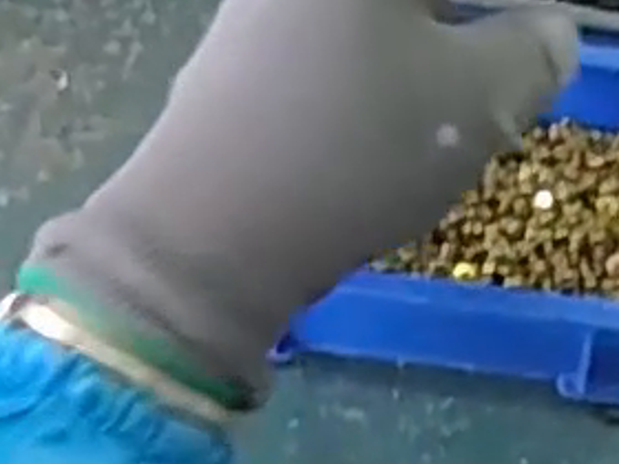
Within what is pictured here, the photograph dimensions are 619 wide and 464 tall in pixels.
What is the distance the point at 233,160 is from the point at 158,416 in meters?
0.053

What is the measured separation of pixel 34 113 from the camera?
0.478 meters

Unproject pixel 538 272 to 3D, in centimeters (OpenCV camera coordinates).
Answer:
(6.7, 1.2, 38.1)

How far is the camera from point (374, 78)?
0.909 feet

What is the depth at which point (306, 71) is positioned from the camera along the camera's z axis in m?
0.276

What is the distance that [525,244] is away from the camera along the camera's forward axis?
0.389m

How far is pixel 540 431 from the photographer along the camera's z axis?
1.278 feet

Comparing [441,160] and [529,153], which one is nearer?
[441,160]

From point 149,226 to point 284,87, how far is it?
4.3cm

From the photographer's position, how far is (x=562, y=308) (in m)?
0.351

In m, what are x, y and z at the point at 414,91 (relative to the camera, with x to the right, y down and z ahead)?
(0.022, -0.030, 0.278)

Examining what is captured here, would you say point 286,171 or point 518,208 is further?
point 518,208

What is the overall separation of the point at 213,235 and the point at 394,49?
0.059 metres

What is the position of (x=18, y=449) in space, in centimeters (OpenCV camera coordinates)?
(-5.2, 3.9, 23.8)

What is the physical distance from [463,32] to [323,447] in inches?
6.03

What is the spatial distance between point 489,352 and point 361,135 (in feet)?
0.467

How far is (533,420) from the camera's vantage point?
39.2cm

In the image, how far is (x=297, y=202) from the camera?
264 millimetres

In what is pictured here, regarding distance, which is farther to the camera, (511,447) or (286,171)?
(511,447)

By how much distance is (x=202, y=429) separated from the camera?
0.874 ft

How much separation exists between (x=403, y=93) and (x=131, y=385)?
0.082m
